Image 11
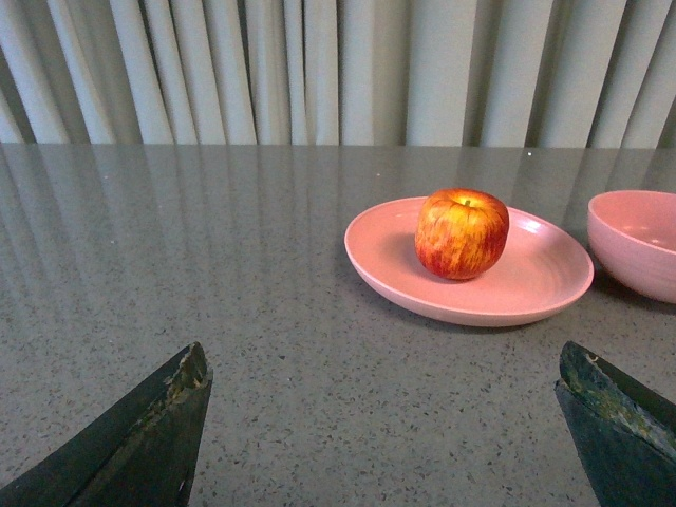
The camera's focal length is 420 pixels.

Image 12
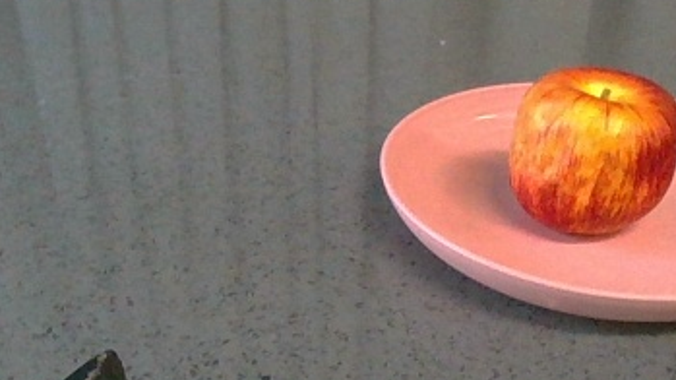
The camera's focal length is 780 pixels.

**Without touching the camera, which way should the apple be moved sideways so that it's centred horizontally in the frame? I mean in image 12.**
Left

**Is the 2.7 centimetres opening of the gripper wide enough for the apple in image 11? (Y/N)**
N

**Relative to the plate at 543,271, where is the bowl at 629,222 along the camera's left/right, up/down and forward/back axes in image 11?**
9.5 centimetres right, then 4.4 centimetres up, then 3.2 centimetres forward

